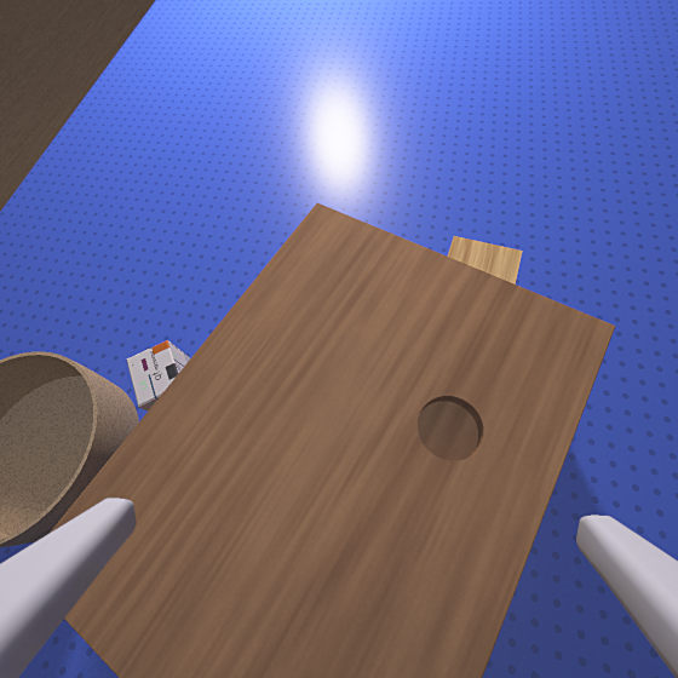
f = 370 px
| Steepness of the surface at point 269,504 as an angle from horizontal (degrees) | 0 |
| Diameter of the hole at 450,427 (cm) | 2.4 |
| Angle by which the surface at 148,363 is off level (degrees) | 0 |
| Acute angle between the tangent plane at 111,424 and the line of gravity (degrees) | 2 |
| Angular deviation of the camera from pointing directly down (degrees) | 25 |
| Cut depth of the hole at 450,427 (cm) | 0.8 |
